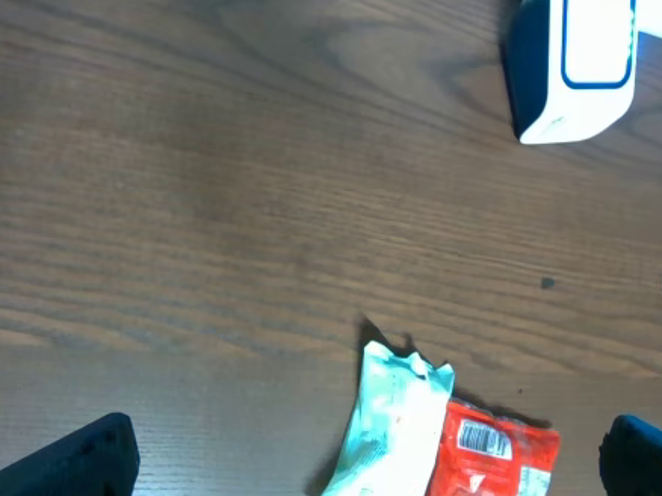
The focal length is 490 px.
**Question:** Stitching this image onto the left end of a panorama, would the white barcode scanner sit nearer the stitch line than the far edge?
**Answer:** yes

**Question:** From the camera's view, to sweep the red packet near (498, 451) away from the gripper, do you sweep to the left?
**Answer:** no

**Question:** Seen from the wrist camera, if the arm fetches the white barcode scanner and brings it back to the gripper's starting point, is the trip out a move to the left?
**Answer:** no

